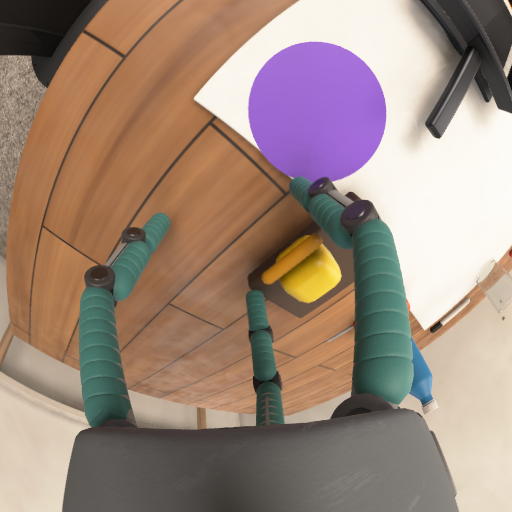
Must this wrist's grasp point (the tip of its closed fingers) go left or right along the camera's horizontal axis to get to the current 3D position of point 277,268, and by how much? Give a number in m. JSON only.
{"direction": "right", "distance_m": 0.025}

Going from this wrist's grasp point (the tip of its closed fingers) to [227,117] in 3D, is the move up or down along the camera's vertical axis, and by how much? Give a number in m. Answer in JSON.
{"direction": "up", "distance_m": 0.082}

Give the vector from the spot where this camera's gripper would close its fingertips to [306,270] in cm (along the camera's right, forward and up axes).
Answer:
(4.1, -4.3, -1.7)

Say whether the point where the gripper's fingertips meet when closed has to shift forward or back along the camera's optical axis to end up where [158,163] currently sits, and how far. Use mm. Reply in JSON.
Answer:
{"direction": "back", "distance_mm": 22}

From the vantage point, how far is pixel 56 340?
0.26 metres

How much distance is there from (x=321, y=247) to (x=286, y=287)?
0.03m

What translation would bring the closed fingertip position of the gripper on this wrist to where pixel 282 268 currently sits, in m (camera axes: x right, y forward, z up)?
(0.027, -0.043, -0.016)

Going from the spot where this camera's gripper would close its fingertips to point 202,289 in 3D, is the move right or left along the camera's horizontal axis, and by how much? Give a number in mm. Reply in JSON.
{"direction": "left", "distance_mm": 41}

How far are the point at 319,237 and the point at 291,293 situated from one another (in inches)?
1.49

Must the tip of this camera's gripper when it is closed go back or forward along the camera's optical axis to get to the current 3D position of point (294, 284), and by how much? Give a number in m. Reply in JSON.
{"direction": "back", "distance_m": 0.039}

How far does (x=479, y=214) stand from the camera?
0.708 ft

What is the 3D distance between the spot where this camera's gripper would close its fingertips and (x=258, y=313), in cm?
5.7

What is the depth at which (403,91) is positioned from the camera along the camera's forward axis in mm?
122

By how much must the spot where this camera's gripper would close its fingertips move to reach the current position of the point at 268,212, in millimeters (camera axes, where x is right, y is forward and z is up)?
(23, 17, 26)

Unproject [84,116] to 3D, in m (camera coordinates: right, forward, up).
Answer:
(-0.122, 0.108, 0.099)

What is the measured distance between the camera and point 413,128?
14.2cm

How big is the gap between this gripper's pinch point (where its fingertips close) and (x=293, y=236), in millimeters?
59

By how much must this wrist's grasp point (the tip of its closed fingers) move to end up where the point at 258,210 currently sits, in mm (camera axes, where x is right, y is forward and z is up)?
(15, 14, 27)

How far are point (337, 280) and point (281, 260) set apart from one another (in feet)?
0.12

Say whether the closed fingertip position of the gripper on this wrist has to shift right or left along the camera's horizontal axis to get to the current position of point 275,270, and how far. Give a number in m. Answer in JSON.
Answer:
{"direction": "right", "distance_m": 0.024}
